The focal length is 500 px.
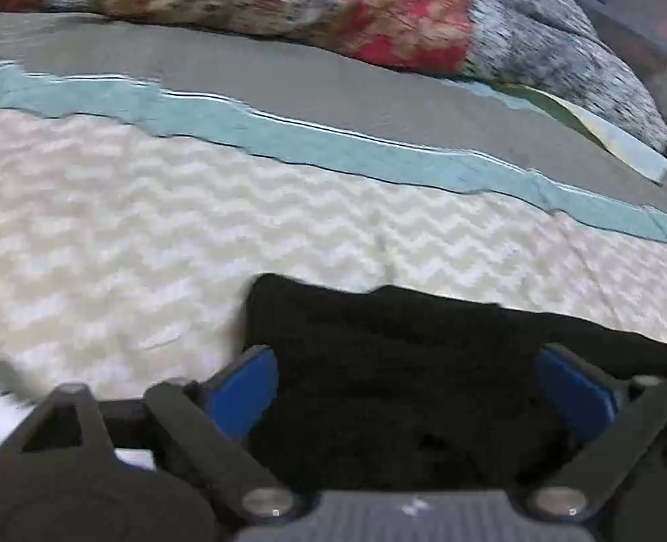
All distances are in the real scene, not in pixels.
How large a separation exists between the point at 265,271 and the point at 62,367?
0.157 metres

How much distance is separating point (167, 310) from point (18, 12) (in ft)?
1.762

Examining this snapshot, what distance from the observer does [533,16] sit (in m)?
0.807

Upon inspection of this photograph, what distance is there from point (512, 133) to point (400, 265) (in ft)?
1.298

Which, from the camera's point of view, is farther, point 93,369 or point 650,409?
point 93,369

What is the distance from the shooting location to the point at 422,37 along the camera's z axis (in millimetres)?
694

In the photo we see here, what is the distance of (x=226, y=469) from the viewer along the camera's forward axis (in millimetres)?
71

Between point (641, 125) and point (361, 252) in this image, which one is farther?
point (641, 125)

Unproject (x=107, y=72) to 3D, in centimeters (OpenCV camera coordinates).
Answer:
(-25.4, -20.7, 47.1)

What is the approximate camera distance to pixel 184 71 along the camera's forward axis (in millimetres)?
520

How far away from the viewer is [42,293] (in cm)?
25.7

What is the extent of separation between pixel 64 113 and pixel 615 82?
36.90 inches

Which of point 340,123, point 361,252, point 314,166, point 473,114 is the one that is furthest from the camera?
point 473,114

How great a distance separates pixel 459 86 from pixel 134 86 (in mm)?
527

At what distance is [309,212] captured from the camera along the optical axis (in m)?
0.411

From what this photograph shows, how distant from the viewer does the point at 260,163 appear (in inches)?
17.36

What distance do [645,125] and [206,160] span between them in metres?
0.850

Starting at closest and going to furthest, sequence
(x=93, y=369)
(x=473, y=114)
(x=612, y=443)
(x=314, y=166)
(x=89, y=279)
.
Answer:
(x=612, y=443) < (x=93, y=369) < (x=89, y=279) < (x=314, y=166) < (x=473, y=114)

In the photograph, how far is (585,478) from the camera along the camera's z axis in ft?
0.201

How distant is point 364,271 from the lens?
0.377 m

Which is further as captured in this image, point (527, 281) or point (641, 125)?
point (641, 125)

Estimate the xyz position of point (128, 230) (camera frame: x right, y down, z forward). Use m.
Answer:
(-0.144, -0.026, 0.326)

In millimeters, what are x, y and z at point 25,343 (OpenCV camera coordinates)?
(-169, 41, 231)
